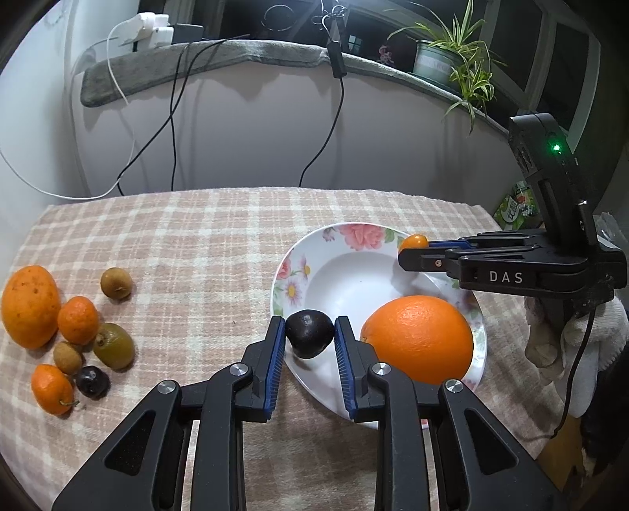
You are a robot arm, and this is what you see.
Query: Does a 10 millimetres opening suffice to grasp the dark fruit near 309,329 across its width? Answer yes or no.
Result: No
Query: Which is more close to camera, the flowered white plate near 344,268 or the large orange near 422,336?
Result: The large orange
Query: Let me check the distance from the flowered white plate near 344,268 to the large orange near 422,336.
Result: 104 millimetres
